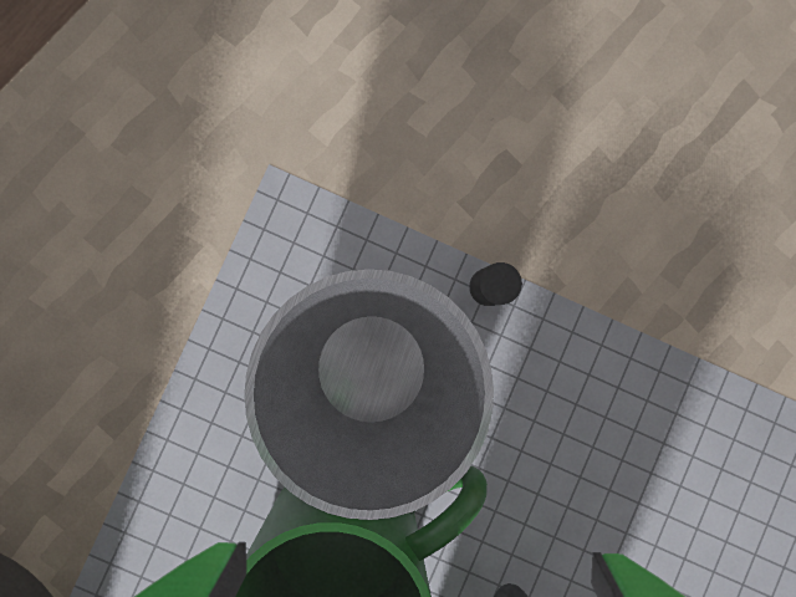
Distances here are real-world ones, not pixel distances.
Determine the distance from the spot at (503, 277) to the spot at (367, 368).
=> Approx. 80mm.
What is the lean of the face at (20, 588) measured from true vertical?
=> Approx. 14 deg.
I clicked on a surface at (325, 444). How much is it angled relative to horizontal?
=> Approx. 83 deg.
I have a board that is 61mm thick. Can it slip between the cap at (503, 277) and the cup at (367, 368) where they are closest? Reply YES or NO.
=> NO.
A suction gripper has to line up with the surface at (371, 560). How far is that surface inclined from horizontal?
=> Approx. 0 deg.
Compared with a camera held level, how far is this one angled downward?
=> Approx. 87 deg.
